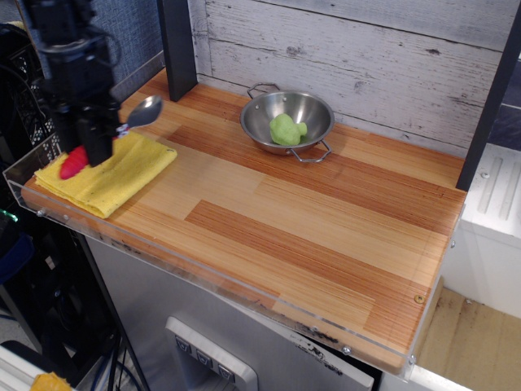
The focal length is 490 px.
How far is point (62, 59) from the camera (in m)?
0.398
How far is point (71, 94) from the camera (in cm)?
41.6
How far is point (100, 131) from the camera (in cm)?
43.2
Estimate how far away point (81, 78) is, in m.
0.414
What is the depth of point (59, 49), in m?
0.387
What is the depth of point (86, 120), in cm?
42.0
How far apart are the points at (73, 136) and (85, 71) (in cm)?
7.4
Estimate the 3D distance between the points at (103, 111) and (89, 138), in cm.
2.7
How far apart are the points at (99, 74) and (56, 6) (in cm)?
6.7
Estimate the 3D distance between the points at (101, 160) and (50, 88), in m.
0.075
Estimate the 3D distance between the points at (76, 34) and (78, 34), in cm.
0.7
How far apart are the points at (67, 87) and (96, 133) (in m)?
0.044
